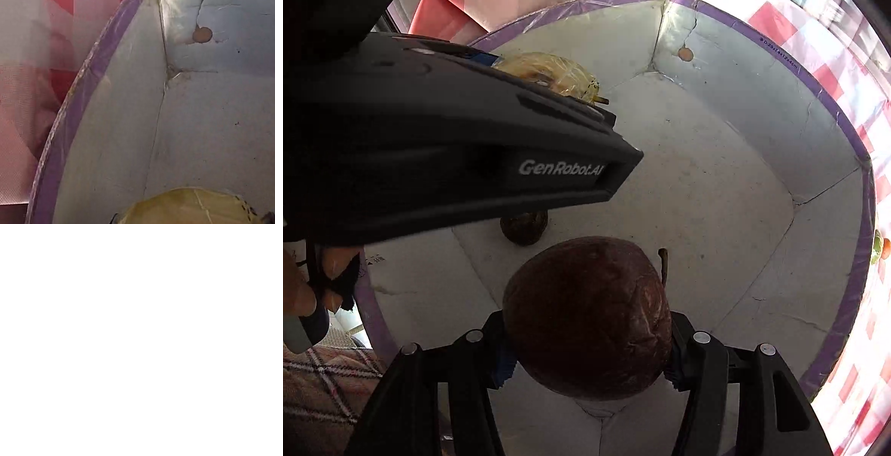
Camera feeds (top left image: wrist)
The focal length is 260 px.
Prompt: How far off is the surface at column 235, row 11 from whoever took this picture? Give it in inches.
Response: 7.6 inches

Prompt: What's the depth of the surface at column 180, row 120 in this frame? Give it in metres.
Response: 0.230 metres

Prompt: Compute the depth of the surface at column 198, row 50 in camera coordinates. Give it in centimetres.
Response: 23.4 centimetres

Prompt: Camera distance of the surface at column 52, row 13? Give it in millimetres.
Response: 171 millimetres

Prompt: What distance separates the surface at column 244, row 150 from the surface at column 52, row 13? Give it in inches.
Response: 7.3 inches

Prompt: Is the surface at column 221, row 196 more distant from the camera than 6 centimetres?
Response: Yes

